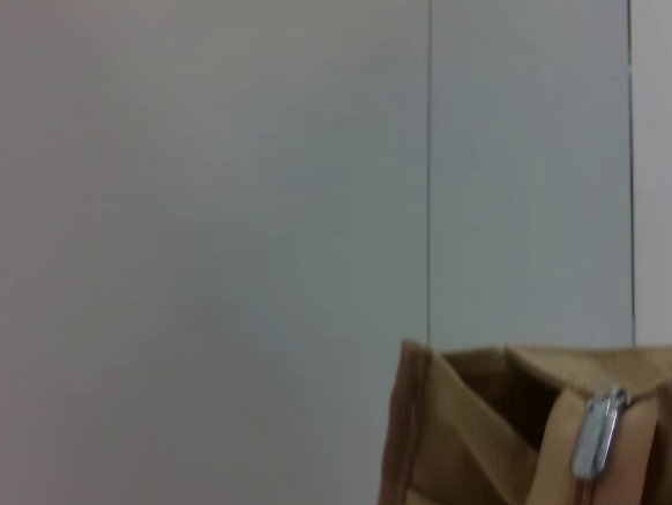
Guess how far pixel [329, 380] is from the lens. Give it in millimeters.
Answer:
approximately 546 mm
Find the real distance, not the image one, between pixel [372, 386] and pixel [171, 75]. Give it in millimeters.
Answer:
approximately 289 mm
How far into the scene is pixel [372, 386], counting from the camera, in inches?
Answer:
approximately 22.8 in
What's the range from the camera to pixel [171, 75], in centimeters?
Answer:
approximately 46.4 cm
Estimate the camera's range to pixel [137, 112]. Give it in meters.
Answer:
approximately 0.447 m
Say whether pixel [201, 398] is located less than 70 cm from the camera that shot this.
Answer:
yes
